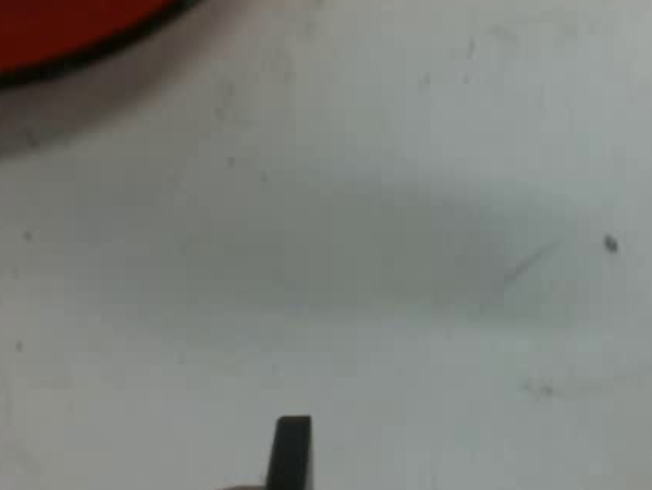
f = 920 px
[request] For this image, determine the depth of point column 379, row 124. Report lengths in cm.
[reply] 28.0 cm
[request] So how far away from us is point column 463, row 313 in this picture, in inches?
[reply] 10.8 in
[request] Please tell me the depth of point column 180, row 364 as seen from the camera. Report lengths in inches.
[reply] 11.0 in
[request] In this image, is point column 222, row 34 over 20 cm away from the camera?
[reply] Yes
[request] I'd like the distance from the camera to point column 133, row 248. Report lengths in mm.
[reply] 282 mm
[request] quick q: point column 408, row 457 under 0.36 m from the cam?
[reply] Yes
